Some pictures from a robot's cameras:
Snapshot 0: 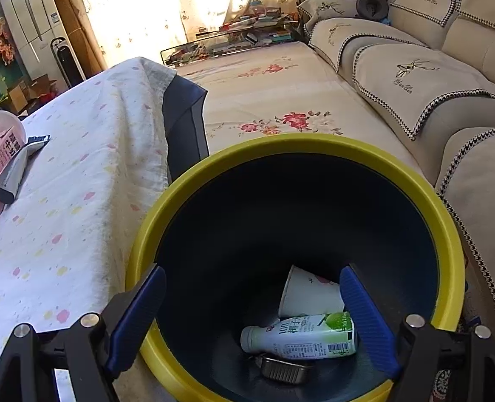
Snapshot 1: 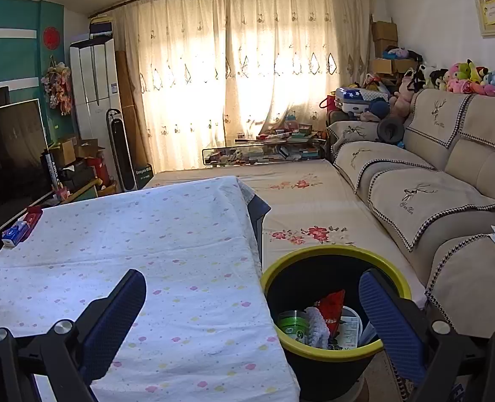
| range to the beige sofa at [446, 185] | 38.6 inches |
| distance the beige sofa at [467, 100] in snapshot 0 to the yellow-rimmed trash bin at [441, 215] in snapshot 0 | 28.9 inches |
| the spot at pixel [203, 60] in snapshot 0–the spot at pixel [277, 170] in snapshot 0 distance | 86.1 inches |
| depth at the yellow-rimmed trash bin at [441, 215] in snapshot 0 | 5.6 inches |
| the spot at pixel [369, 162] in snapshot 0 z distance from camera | 7.8 inches |
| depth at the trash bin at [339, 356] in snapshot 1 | 9.7 inches |
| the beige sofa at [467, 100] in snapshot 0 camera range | 21.2 inches |
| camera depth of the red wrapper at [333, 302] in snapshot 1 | 15.5 inches |
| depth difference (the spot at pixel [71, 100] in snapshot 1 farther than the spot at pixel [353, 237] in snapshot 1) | 32.1 inches |
